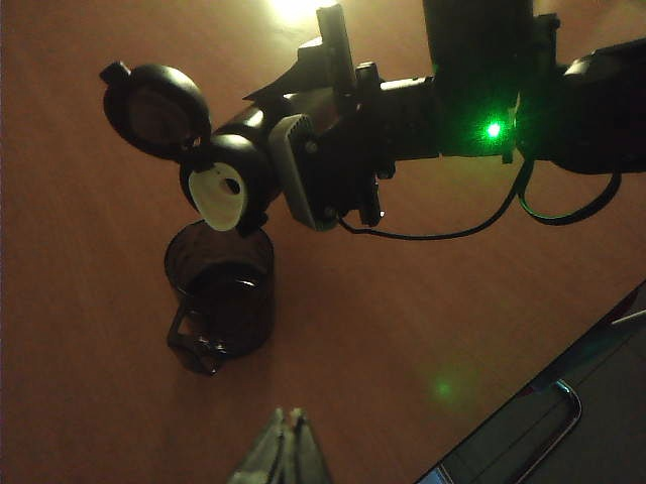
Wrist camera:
which way to nudge the arm for the cup, left or right -> left
I need the approach-axis distance from the fingertips to the cup. Measure in m. Leave out the unit. -> 0.264
